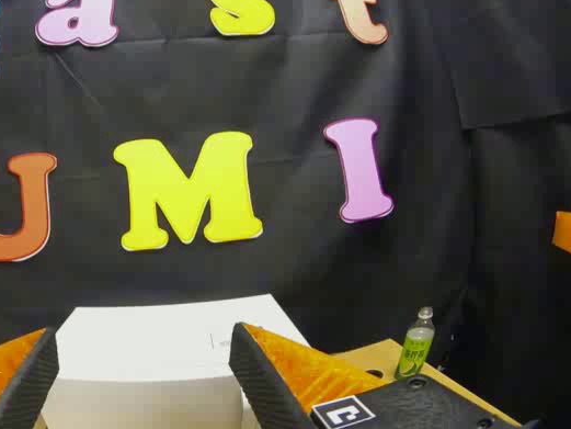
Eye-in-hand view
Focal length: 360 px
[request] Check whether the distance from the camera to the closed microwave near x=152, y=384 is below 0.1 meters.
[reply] no
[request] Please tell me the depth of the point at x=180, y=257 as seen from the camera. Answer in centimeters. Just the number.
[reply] 78.3
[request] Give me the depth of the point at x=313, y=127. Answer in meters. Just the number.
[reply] 0.879
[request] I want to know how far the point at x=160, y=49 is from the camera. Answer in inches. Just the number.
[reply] 28.4
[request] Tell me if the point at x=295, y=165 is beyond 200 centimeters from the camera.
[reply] no
